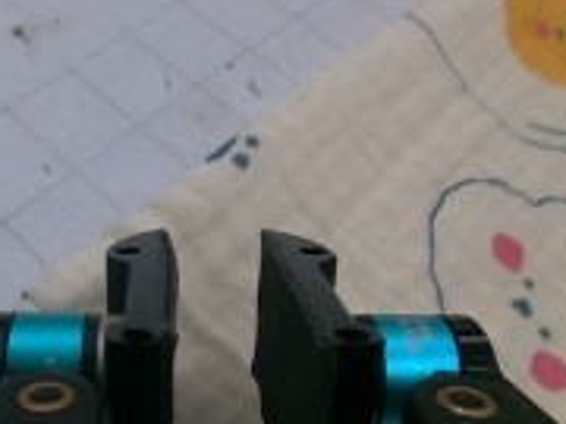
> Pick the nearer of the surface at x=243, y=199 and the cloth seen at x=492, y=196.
The surface at x=243, y=199 is closer.
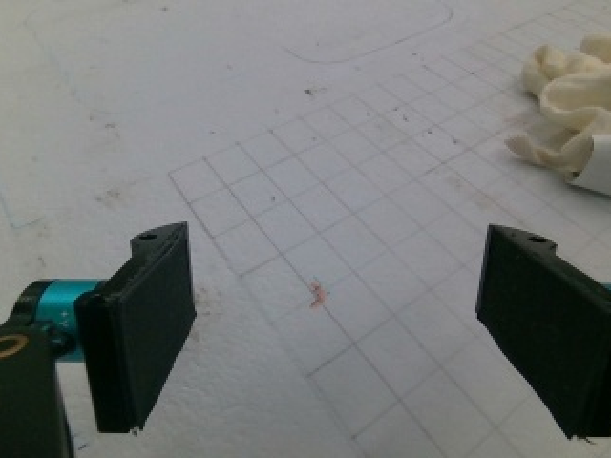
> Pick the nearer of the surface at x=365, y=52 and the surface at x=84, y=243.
The surface at x=84, y=243 is closer.
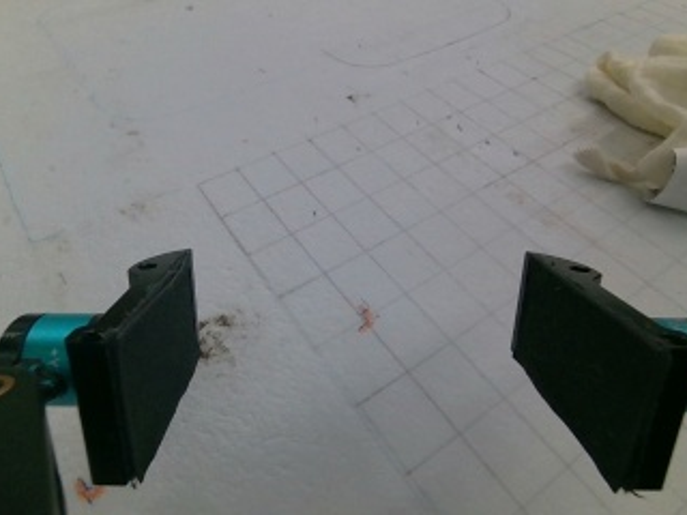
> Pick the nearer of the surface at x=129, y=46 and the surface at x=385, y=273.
The surface at x=385, y=273 is closer.
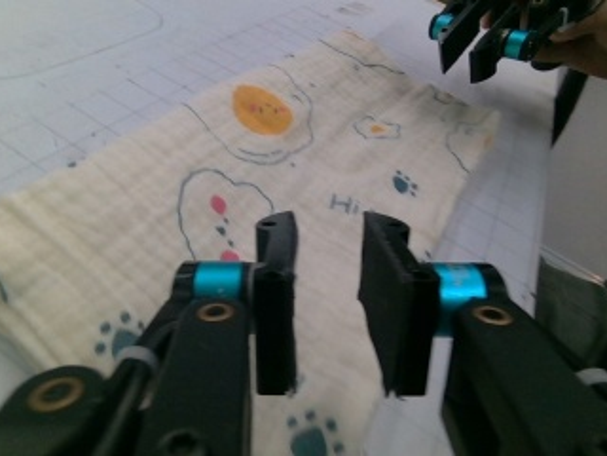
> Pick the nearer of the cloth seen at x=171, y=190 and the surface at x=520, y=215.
The cloth seen at x=171, y=190 is closer.
